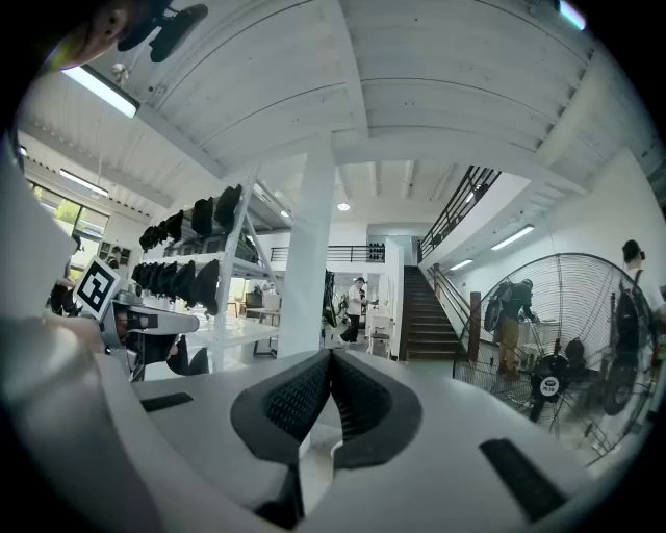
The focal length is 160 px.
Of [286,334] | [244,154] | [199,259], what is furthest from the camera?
[244,154]

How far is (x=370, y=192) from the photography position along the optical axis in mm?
6493

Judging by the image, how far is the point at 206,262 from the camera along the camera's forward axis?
651mm

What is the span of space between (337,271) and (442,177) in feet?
18.773

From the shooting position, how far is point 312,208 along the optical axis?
42.02 inches

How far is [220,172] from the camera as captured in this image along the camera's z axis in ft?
5.137

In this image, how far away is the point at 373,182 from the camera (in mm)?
5792

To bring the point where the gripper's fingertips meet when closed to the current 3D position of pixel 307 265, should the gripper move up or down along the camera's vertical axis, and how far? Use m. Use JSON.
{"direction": "up", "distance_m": 0.069}

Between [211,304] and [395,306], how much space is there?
2672 millimetres

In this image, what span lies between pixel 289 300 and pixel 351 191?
6.707 m

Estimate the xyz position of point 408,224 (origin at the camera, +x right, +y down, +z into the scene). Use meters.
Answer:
(3.284, -2.000, 6.560)

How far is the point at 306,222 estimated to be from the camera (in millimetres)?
1049

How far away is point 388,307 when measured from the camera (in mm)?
3405

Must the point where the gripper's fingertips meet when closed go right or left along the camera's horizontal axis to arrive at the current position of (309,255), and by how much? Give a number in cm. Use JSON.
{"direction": "left", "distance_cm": 16.3}

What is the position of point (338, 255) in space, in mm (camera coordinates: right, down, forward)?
(124, -565, 6815)

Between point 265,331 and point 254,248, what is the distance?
22.53 inches

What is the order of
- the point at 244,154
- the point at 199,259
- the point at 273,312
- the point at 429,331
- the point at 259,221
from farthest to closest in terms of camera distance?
the point at 429,331
the point at 273,312
the point at 244,154
the point at 259,221
the point at 199,259

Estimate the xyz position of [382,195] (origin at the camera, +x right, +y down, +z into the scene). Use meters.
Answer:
(2.134, -3.365, 6.620)

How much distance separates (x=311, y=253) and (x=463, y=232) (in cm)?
326.1

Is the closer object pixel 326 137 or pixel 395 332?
pixel 326 137

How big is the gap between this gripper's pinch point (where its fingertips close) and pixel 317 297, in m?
0.993

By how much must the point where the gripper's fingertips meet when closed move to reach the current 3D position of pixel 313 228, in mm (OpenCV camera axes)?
(-142, -323, 921)

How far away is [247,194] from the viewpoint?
2.230 feet

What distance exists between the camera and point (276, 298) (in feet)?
7.714

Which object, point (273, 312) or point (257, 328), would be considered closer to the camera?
point (257, 328)

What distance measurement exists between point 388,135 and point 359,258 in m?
5.682

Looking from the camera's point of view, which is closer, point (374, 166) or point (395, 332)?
point (395, 332)
